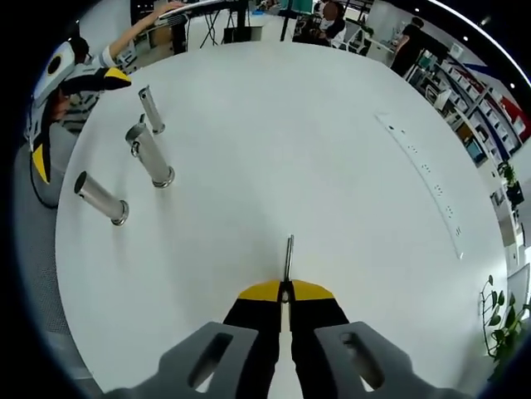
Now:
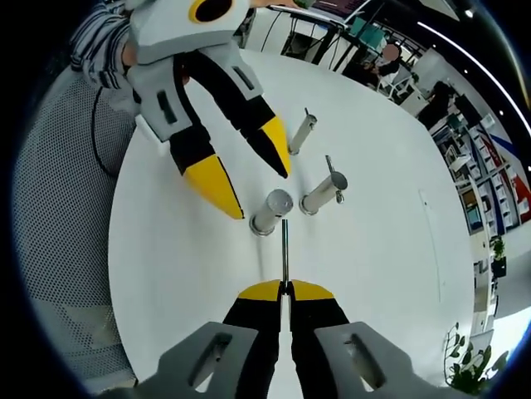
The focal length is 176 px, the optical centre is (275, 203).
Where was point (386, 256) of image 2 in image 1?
[316, 212]
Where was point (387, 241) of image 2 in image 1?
[316, 188]
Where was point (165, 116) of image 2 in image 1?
moved
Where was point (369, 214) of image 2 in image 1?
[269, 158]
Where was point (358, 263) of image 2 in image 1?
[250, 234]
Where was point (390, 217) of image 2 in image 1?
[317, 154]
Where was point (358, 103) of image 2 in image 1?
[271, 57]
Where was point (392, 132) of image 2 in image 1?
[323, 69]
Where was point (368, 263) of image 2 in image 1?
[274, 231]
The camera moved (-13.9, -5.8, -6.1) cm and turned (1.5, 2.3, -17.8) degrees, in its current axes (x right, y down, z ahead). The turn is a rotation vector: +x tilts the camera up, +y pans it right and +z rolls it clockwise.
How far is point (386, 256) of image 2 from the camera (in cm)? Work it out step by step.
Match in image 1: (316, 212)
Lens distortion: too large to triangulate
Estimated depth ≈ 21.6 cm
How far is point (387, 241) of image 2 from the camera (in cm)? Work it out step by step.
Match in image 1: (316, 188)
Lens distortion: too large to triangulate
Estimated depth ≈ 22.7 cm
